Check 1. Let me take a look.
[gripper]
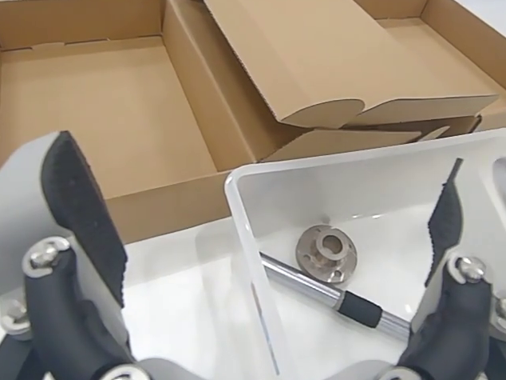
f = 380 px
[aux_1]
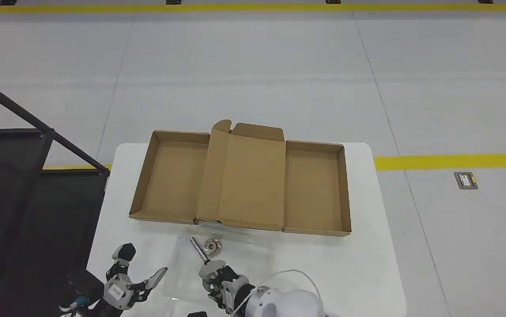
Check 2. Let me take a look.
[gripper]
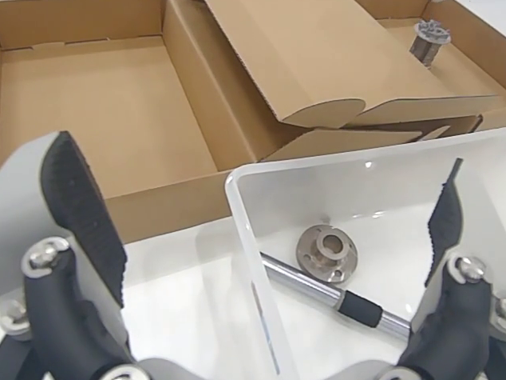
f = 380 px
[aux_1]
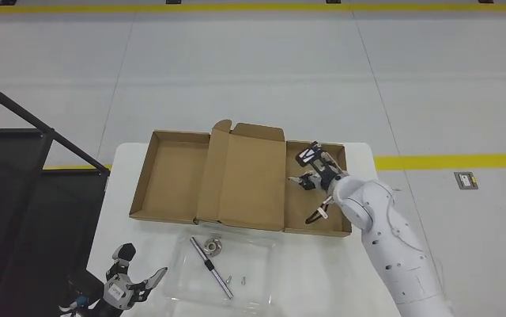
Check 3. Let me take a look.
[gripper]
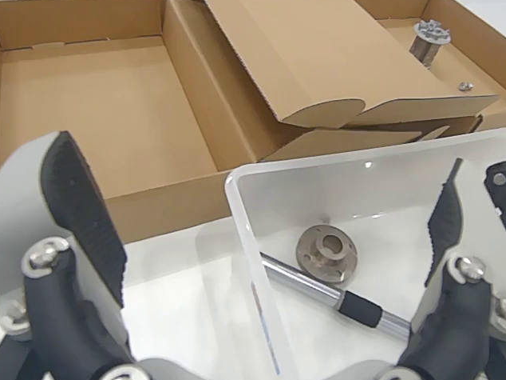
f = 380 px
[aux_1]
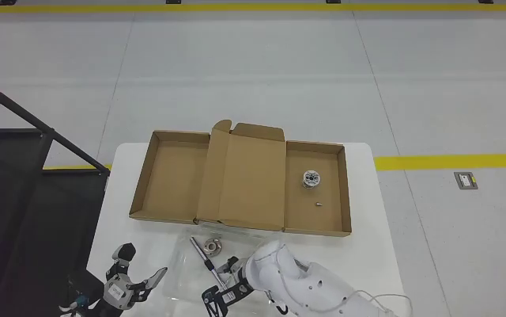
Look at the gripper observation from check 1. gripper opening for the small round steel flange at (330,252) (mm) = 56
